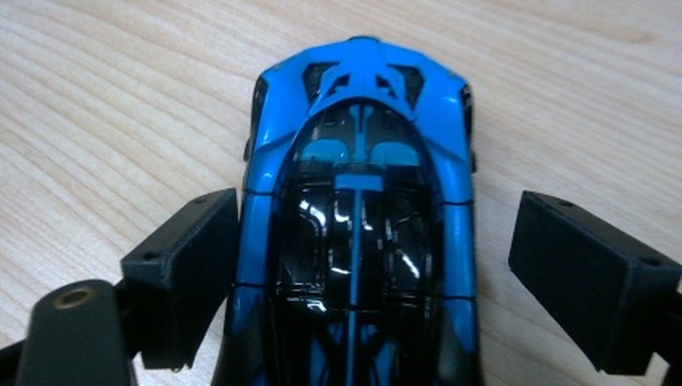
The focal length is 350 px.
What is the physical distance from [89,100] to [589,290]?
0.172m

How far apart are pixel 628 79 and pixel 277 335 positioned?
15.8 centimetres

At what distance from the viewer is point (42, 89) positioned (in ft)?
0.455

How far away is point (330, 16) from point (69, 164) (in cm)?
11.7

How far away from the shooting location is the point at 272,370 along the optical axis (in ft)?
0.225

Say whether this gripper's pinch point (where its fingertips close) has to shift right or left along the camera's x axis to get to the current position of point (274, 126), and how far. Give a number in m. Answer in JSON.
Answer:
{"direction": "left", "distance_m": 0.028}

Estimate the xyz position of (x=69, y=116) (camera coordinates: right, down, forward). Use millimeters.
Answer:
(-105, -29, 134)

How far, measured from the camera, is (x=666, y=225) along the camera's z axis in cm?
11.7

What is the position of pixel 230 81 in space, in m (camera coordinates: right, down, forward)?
(-0.043, -0.044, 0.138)

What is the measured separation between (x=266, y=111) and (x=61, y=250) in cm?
8.5

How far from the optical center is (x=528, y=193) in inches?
3.39

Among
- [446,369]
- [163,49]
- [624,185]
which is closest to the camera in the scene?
[446,369]

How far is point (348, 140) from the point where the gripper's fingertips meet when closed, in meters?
0.025

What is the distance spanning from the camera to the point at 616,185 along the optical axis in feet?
0.398

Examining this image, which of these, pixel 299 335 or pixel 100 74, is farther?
pixel 100 74

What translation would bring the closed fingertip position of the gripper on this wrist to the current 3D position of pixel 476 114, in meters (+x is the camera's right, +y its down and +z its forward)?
(0.042, -0.036, 0.019)

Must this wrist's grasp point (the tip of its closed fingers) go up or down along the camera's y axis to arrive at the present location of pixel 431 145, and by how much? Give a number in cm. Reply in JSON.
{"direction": "up", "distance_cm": 2.0}

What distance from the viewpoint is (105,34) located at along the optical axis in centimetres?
14.7

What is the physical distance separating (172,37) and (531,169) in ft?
0.494

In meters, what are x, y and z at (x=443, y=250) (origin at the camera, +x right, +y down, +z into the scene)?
(0.027, 0.015, 0.091)

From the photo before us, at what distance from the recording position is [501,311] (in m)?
0.109

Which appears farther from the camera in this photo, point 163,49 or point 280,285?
point 163,49

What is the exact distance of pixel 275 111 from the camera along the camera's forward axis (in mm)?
106

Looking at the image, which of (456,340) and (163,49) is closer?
(456,340)

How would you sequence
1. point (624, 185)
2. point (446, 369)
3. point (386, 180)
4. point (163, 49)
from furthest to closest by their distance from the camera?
1. point (163, 49)
2. point (624, 185)
3. point (386, 180)
4. point (446, 369)

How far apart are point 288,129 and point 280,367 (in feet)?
0.208

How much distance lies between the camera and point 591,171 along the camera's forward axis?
0.123m
